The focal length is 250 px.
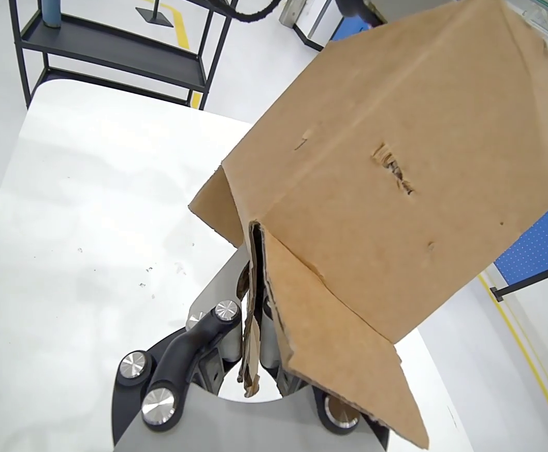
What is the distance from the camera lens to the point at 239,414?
56 mm

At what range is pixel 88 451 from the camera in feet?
0.571

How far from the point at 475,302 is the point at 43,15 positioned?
315.1cm

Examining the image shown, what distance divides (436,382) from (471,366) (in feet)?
5.178

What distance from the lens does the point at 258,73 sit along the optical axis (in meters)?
2.460

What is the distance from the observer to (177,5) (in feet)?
8.641

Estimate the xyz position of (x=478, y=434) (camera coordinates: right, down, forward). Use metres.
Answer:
(1.093, 1.104, 1.209)

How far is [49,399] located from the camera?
0.597 feet

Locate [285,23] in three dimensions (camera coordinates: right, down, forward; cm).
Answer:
(15.5, -310.2, 395.7)

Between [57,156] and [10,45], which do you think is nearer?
[57,156]

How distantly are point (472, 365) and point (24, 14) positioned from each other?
360.6 cm

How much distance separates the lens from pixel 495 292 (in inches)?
85.11

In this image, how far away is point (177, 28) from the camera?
230.9 cm

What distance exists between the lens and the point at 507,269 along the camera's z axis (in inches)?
84.03

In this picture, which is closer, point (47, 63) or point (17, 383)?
point (17, 383)

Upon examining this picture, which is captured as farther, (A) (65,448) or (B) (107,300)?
(B) (107,300)

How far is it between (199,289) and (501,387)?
2.197 m
